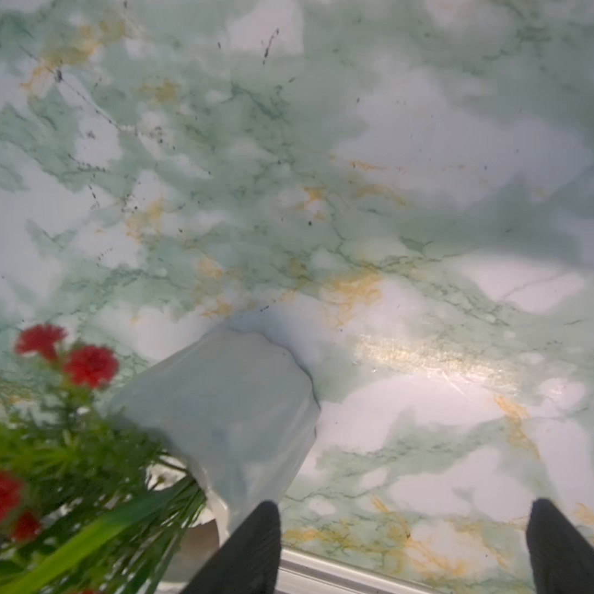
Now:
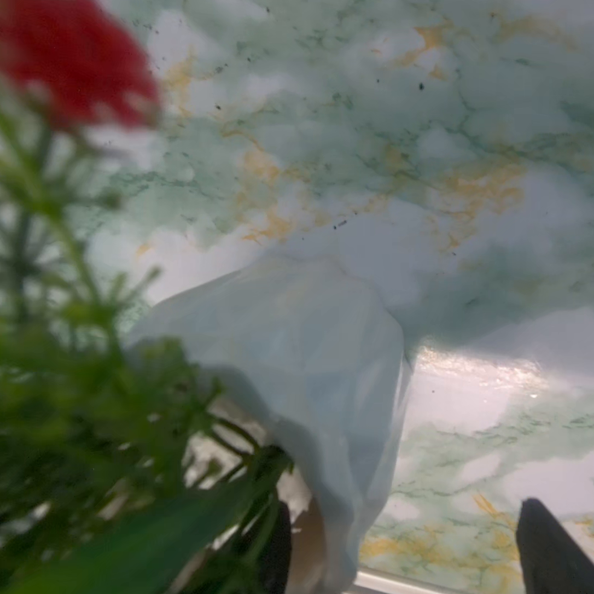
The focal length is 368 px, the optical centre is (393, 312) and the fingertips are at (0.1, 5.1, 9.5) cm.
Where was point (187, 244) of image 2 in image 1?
[164, 317]
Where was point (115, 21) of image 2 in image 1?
[112, 176]
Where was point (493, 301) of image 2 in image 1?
[371, 363]
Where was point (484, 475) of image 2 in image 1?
[377, 484]
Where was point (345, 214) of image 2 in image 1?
[267, 301]
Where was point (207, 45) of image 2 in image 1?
[171, 192]
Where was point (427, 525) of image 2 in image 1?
[342, 519]
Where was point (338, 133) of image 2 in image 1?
[259, 249]
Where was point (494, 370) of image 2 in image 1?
[376, 409]
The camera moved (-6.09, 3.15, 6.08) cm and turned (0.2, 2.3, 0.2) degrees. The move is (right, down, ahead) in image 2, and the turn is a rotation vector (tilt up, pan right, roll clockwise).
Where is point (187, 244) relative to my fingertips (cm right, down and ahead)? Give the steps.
In image 1: (164, 317)
Lens distortion: small
Without the rotation = (164, 317) rotated by (-0.2, -2.3, -0.2) degrees = (143, 319)
Shift in y = 319 − 244 = 75 px
Pixels from centre = 319 − 312 = 7 px
Depth = (focal length × move down − pixels from centre × move ahead) / shift = (368 × 3.15 − 7 × 6.08) / 75 = (1159.2 − 42.56) / 75 = 1116.64 / 75 = 14.9 cm
Right of the camera ≈ -8.4 cm
Down from the camera ≈ -2.6 cm
From the fingertips = (right, down, depth) − fingertips = (-8.4, -2.6, 14.9) − (0.1, 5.1, 9.5) = (-8.5, -7.7, 5.4) cm
Between the fingers? no
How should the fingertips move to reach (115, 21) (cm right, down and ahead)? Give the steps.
In image 1: (112, 176)
Lens distortion: small
Without the rotation = (112, 176) rotated by (-0.2, -2.3, -0.2) degrees = (88, 174)
Shift in y = 174 − 21 = 153 px
Pixels from centre = 174 − 312 = -138 px
Depth = (focal length × move down − pixels from centre × move ahead) / shift = (368 × 3.15 − (-138) × 6.08) / 153 = (1159.2 − (-839.04)) / 153 = 1998.24 / 153 = 13.1 cm
Right of the camera ≈ -10.0 cm
Down from the camera ≈ -9.7 cm
From the fingertips = (right, down, depth) − fingertips = (-10.0, -9.7, 13.1) − (0.1, 5.1, 9.5) = (-10.1, -14.8, 3.6) cm
Between the fingers? no
